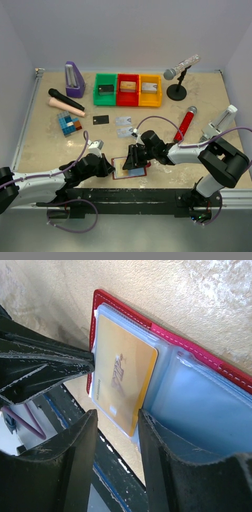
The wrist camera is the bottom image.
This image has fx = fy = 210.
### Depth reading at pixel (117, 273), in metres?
approximately 0.129 m

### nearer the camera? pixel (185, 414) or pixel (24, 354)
pixel (185, 414)

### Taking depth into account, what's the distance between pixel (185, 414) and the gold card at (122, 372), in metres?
approximately 0.053 m

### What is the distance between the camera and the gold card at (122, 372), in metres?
approximately 0.147 m

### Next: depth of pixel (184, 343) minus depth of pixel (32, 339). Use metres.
approximately -0.042 m

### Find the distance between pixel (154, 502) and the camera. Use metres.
approximately 0.087 m

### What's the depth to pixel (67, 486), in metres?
approximately 0.067 m

